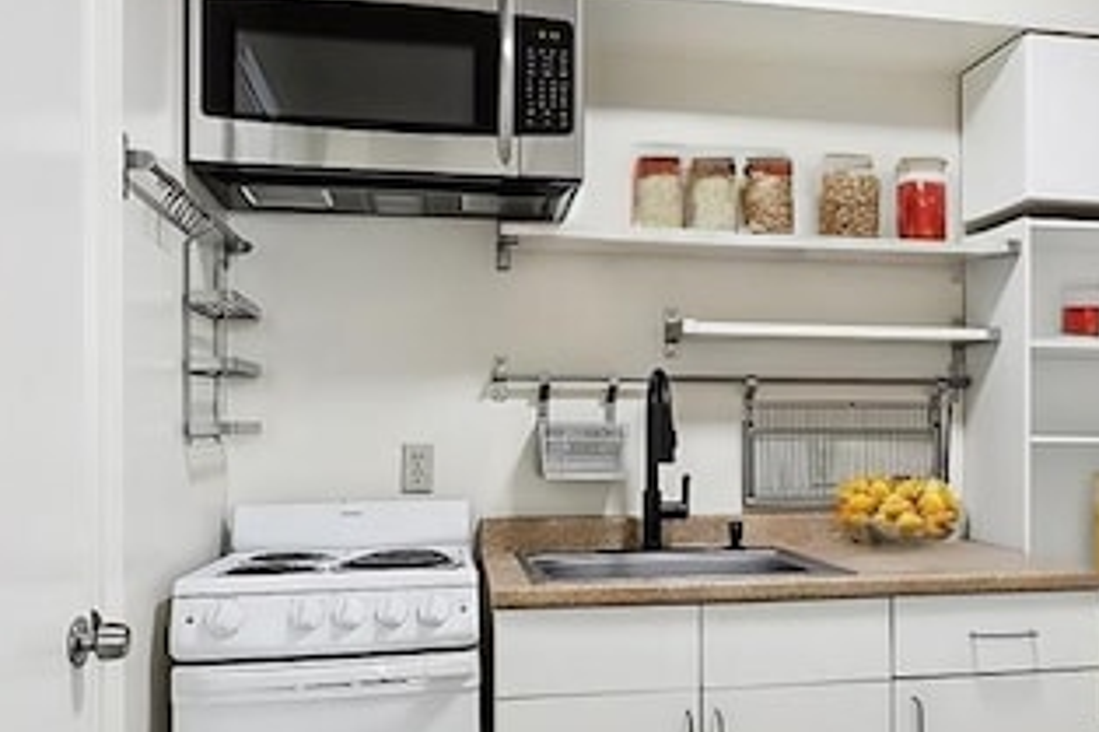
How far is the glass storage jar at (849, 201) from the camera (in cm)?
271.3
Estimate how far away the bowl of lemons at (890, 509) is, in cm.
261.9
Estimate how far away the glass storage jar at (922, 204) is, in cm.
277.1
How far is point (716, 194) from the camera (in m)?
2.617
